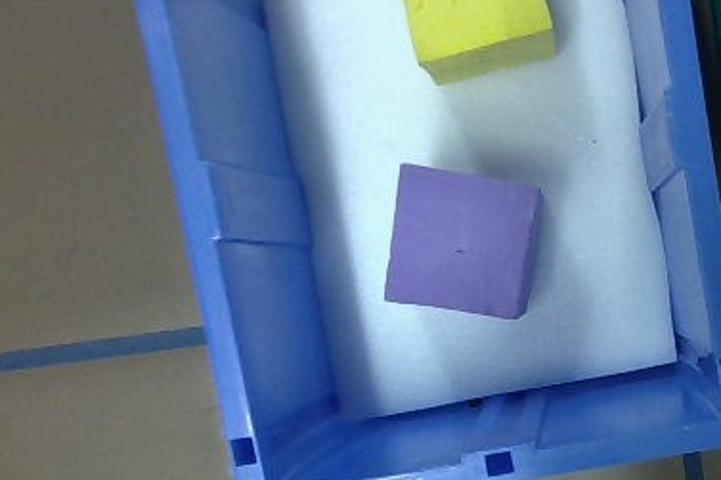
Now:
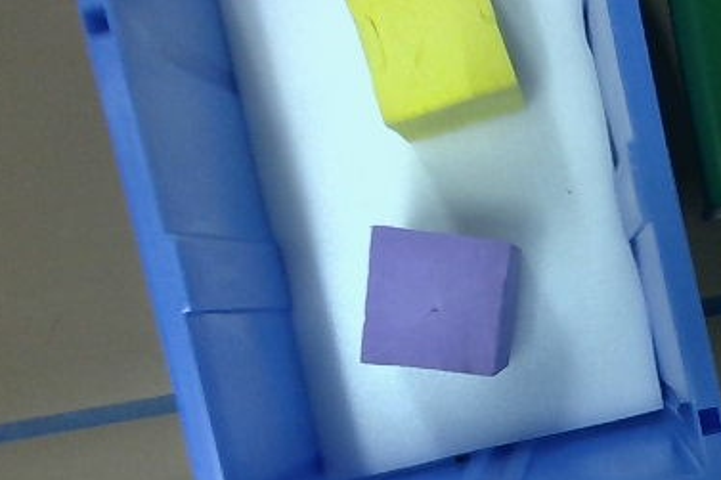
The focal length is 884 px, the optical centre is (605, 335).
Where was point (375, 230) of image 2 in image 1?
[404, 168]
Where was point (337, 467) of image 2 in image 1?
[352, 406]
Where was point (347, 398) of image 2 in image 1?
[365, 338]
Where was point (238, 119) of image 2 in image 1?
[266, 53]
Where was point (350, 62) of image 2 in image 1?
[380, 0]
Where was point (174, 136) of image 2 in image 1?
[208, 65]
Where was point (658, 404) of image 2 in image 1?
[672, 357]
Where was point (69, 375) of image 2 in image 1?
[89, 303]
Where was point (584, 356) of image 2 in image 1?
[600, 305]
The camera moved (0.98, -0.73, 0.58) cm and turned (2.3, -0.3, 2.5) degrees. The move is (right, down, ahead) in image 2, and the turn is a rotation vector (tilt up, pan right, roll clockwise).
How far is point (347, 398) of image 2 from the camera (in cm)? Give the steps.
Match in image 1: (365, 338)
Lens distortion: small
Corrected for the turn = (365, 338) rotated by (-2.3, 0.3, -2.5) degrees = (371, 384)
Disparity in x = 371 - 347 = 24 px
Pixels from centre = 371 - 605 = -234 px
Depth = (focal length * move right - pixels from centre * move ahead) / disparity = (884 * 0.98 - (-234) * 0.58) / 24 = (866.32 - (-135.72)) / 24 = 1002.04 / 24 = 41.8 cm
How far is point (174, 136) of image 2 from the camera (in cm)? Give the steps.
Match in image 1: (208, 65)
Lens distortion: small
Corrected for the turn = (208, 65) rotated by (-2.3, 0.3, -2.5) degrees = (207, 121)
Disparity in x = 207 - 174 = 33 px
Pixels from centre = 207 - 605 = -398 px
Depth = (focal length * move right - pixels from centre * move ahead) / disparity = (884 * 0.98 - (-398) * 0.58) / 33 = (866.32 - (-230.84)) / 33 = 1097.16 / 33 = 33.2 cm
